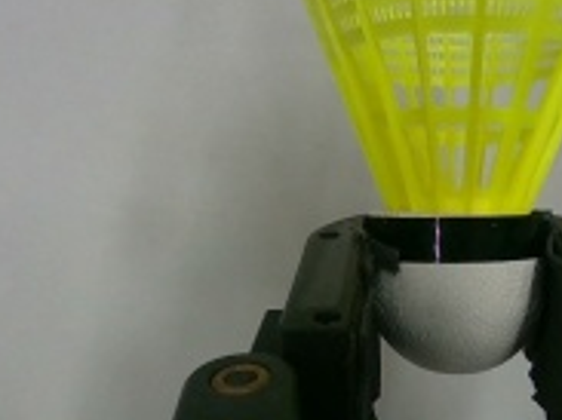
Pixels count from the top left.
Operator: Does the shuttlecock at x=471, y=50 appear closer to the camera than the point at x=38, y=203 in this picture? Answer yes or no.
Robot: Yes
